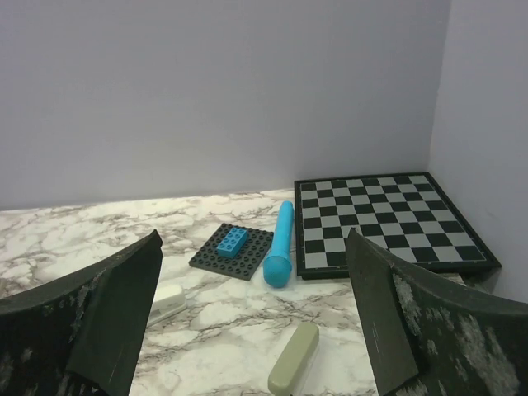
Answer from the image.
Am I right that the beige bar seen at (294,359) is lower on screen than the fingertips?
Yes

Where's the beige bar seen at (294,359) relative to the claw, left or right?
Right

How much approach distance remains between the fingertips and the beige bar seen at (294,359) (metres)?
Roughly 0.020 metres

